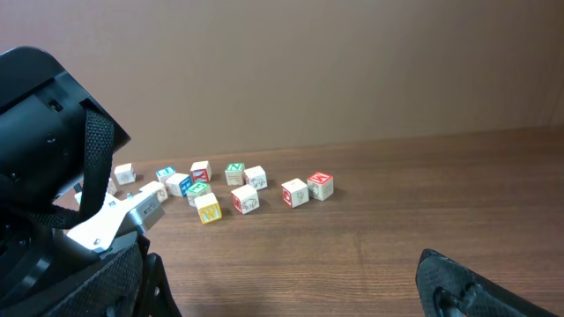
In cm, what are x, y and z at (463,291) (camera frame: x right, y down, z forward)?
(4.7, 3.4, 7.1)

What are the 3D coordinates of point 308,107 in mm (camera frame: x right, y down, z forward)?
(62, -105, 598)

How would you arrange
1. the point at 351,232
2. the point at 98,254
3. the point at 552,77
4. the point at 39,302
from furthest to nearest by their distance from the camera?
the point at 552,77, the point at 351,232, the point at 98,254, the point at 39,302

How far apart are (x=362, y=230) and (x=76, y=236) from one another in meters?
0.309

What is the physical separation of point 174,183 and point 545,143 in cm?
67.6

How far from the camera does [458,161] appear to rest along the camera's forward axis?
500mm

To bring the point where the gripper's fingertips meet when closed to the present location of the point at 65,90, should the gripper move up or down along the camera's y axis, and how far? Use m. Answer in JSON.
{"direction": "up", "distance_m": 0.068}

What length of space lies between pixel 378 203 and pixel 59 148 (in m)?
0.383

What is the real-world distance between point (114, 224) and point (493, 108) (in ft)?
2.236

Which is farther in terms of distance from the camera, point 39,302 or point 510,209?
point 510,209

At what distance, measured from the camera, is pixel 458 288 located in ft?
0.240

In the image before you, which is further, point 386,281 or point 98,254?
point 386,281

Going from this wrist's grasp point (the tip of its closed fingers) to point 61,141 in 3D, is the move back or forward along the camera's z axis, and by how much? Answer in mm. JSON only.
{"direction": "forward", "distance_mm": 45}

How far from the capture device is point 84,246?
0.188m

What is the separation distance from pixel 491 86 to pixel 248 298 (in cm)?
59.2

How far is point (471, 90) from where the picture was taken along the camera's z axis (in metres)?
0.562

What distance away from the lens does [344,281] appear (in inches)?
11.98

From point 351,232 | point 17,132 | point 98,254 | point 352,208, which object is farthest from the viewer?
point 352,208

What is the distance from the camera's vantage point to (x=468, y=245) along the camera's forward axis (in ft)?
1.077

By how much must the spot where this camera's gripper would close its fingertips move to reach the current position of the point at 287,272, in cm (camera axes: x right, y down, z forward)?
(1.0, 9.5, 22.9)

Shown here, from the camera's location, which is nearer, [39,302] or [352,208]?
[39,302]

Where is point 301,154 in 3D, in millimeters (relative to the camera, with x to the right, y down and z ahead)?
(47, -7, 599)

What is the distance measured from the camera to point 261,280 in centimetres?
31.8

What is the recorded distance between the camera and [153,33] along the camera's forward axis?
54.7 cm

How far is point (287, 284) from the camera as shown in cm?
30.9

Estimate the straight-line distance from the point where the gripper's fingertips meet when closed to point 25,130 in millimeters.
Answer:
132

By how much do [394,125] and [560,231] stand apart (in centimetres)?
32.4
